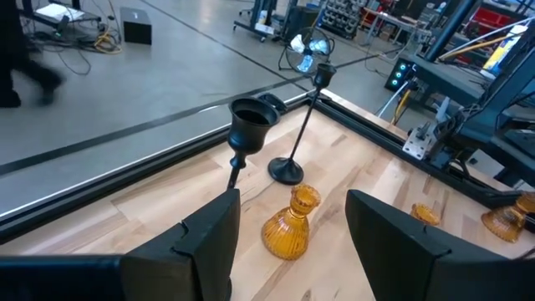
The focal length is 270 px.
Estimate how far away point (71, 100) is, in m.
1.819
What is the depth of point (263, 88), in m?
2.814
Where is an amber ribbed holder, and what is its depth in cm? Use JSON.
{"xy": [285, 229], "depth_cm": 35.9}
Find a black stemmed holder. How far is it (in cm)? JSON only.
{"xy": [285, 170], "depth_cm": 48.7}
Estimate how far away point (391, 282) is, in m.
0.075
